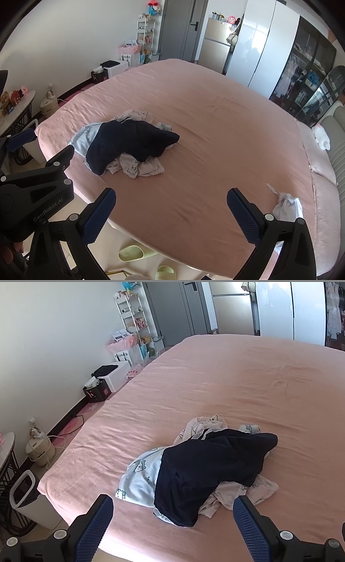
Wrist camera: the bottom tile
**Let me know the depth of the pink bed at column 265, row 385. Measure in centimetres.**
64.9 cm

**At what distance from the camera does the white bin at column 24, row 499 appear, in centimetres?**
66.2 cm

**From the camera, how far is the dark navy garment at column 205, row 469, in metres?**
0.306 m

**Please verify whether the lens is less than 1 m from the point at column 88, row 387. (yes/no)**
No

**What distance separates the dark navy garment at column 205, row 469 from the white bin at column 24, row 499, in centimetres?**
94.3 cm

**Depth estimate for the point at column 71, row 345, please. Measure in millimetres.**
1698 mm

